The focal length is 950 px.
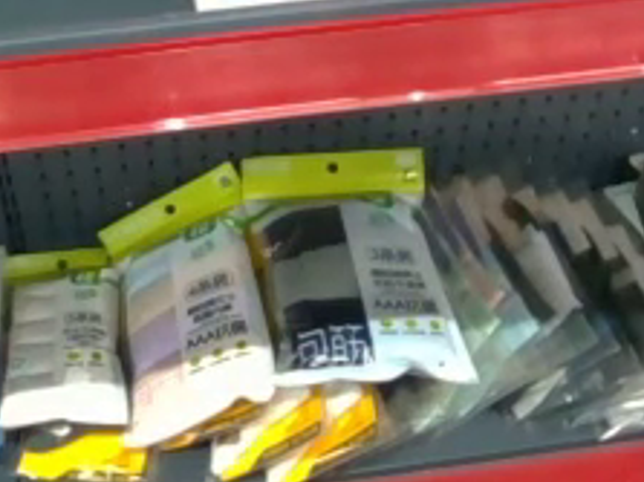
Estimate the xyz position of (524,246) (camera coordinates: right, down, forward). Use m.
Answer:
(0.163, 0.005, 0.820)

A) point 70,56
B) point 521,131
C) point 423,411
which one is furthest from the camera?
point 521,131

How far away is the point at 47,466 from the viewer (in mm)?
715

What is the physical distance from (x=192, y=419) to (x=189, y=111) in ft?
1.112

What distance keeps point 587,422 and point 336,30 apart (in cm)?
43.9

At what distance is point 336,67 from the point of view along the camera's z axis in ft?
1.396

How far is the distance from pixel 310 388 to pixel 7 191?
316 millimetres

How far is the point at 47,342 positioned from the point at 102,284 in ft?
0.241

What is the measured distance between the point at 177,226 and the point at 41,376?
0.168 m

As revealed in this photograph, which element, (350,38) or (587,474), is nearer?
(350,38)

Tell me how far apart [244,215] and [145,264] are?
9.2 centimetres

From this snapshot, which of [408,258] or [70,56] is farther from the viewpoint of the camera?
[408,258]

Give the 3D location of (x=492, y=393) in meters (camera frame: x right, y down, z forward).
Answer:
(0.121, 0.113, 0.726)

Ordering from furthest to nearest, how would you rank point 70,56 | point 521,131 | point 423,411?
point 521,131, point 423,411, point 70,56

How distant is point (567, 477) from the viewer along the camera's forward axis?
0.738 metres

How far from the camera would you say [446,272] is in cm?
77.6

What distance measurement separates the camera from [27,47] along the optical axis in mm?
399

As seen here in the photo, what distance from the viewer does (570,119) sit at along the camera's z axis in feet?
2.962

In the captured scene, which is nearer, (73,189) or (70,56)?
(70,56)

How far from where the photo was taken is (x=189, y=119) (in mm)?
419

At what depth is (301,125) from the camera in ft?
2.698

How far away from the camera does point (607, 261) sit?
2.732 ft

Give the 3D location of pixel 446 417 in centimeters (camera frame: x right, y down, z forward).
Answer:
(8.6, 12.8, 71.1)
